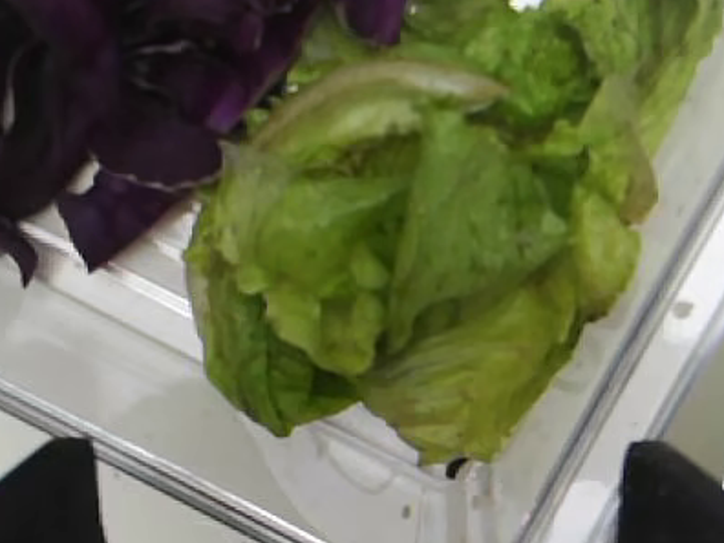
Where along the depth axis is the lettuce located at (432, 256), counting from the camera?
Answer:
About 159 mm.
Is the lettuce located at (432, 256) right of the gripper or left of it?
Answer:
Right.
